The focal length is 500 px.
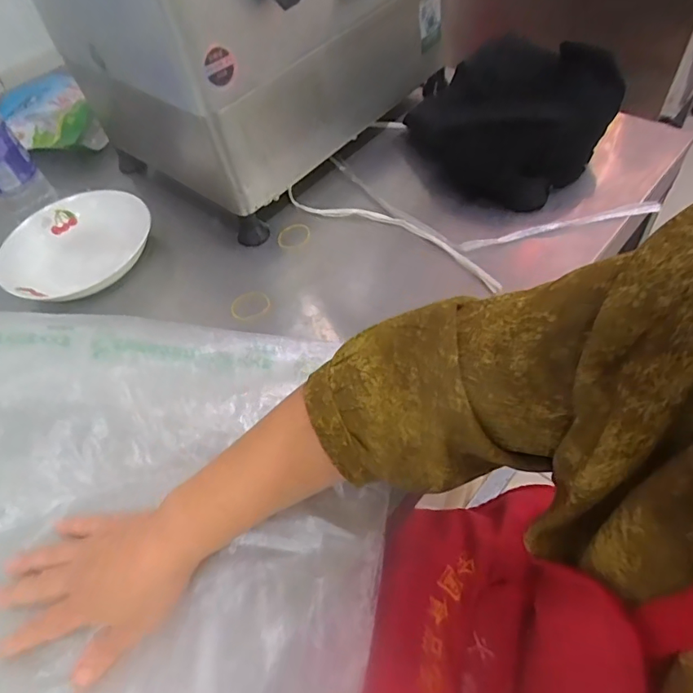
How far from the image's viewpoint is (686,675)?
182mm

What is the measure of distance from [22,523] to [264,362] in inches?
9.53

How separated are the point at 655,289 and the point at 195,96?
1.440 feet

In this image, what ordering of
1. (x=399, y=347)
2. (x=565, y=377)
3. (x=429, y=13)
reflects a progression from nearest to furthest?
(x=565, y=377) < (x=399, y=347) < (x=429, y=13)

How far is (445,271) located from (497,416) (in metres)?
0.29

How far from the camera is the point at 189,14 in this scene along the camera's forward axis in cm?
44.1

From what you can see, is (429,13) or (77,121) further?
(77,121)

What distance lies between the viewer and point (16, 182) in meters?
0.64

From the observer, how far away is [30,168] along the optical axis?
64.3cm

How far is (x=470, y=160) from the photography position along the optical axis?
23.73 inches

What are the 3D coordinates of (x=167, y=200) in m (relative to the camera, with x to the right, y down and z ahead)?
(-0.252, -0.205, 0.706)

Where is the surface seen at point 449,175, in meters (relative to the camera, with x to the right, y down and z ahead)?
(0.127, -0.211, 0.620)

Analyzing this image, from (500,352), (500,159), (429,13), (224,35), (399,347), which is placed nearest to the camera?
(500,352)

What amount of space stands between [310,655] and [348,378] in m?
0.19

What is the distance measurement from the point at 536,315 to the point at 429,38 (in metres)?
0.56

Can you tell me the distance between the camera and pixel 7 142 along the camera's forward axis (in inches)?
23.91

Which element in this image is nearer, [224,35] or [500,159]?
[224,35]

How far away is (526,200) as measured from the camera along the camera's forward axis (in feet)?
1.91

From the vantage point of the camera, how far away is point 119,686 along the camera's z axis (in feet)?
1.12

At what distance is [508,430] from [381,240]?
35.8cm

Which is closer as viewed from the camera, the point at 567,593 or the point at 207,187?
the point at 567,593

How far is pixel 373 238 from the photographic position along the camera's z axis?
0.60m

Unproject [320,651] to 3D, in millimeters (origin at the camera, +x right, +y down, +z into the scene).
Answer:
(-17, 207, 341)
